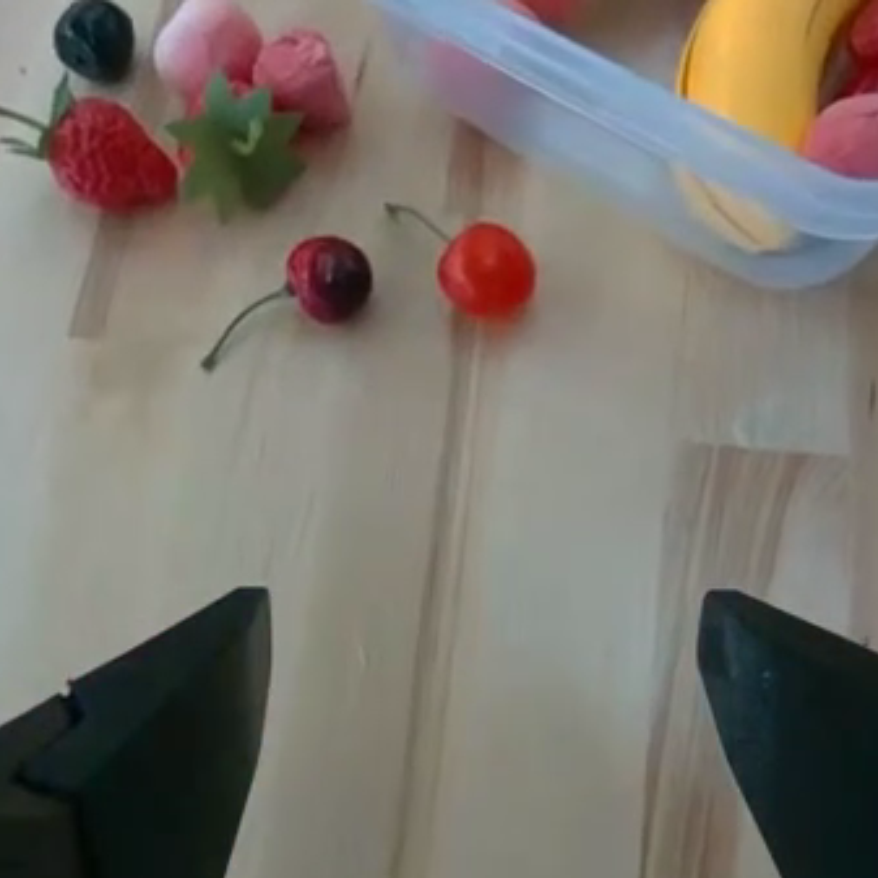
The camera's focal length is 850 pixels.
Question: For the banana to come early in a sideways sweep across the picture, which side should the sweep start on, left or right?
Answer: right

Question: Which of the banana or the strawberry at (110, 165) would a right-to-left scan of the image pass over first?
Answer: the banana

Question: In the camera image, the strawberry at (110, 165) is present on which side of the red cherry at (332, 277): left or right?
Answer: left

